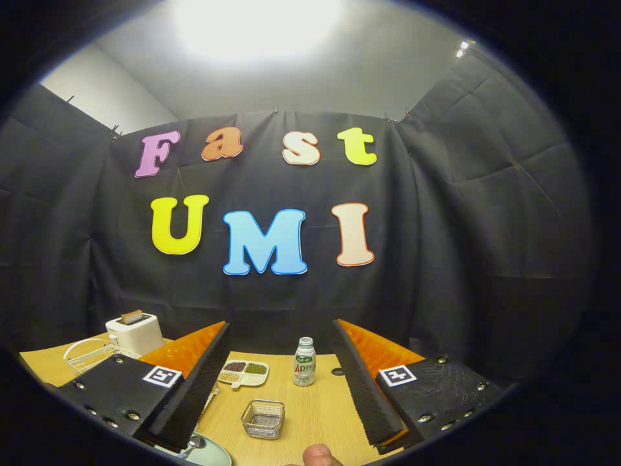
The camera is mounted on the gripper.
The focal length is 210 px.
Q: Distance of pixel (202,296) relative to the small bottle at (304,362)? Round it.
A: Estimated: 56 centimeters.
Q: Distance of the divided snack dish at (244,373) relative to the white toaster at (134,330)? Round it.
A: Estimated: 40 centimeters.
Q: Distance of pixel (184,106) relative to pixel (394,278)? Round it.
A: Estimated: 279 centimeters.
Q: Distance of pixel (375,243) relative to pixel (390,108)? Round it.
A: Estimated: 207 centimeters.
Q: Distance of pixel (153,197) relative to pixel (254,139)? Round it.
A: Estimated: 60 centimeters.
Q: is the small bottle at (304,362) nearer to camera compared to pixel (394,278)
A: Yes
